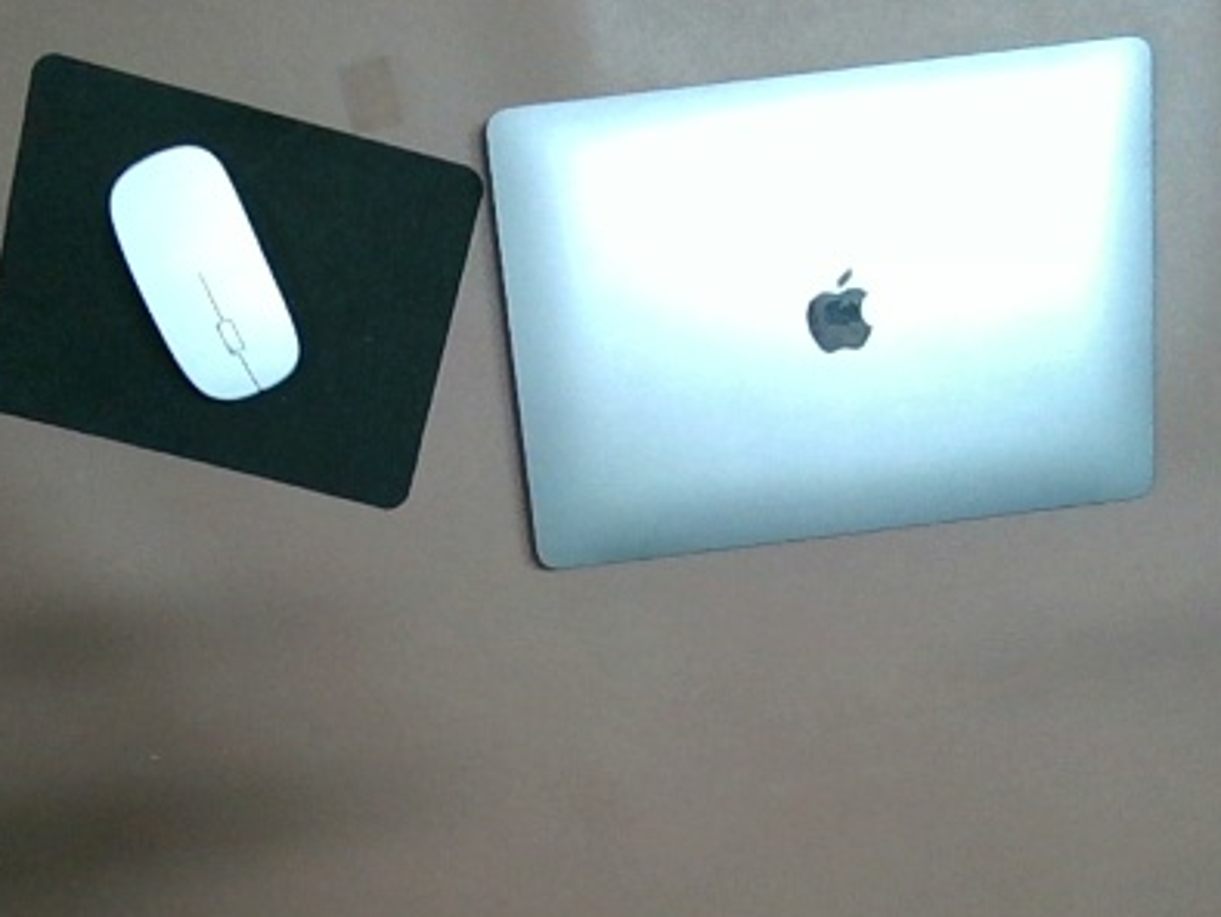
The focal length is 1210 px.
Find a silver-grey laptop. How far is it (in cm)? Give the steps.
Pixel: (850, 302)
Opposite edges: (512, 340), (1150, 267)
Span in the image = sqrt((1150 - 512)**2 + (340 - 267)**2) = 642 px
Actual span ~ 30.1 cm
Distance from the camera = focal length * actual span / span in the image = 1210 * 30.1 / 642 = 56.7 cm
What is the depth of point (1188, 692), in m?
0.61
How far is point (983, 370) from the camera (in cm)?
56.7
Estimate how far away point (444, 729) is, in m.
0.60
